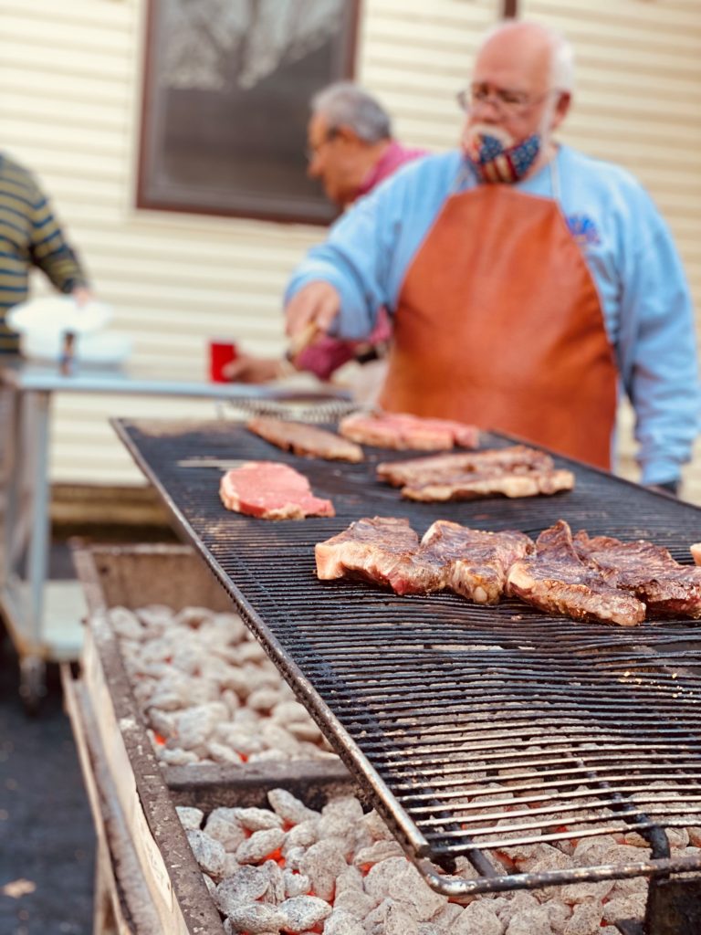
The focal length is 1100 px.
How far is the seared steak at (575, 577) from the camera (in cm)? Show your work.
Opposite edges: (542, 532), (633, 626)
True size ≈ 25.4 cm
Size in pixels = √((633 - 542)² + (626 - 532)²) = 131 px
Distance = focal length × true size / size in pixels = 1100 × 25.4 / 131 = 213.3 cm
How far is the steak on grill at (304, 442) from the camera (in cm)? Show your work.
Opposite edges: (246, 425), (363, 453)
True size ≈ 37.8 cm
Size in pixels = √((363 - 246)² + (453 - 425)²) = 120 px
Distance = focal length × true size / size in pixels = 1100 × 37.8 / 120 = 346.5 cm
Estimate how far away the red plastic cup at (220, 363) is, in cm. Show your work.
Opposite edges: (223, 340), (223, 383)
True size ≈ 21.9 cm
Size in pixels = 383 - 340 = 43 px
Distance = focal length × true size / size in pixels = 1100 × 21.9 / 43 = 560.2 cm
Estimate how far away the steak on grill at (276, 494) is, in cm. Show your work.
Opposite edges: (221, 502), (331, 502)
True size ≈ 27.0 cm
Size in pixels = 331 - 221 = 110 px
Distance = focal length × true size / size in pixels = 1100 × 27.0 / 110 = 270.0 cm
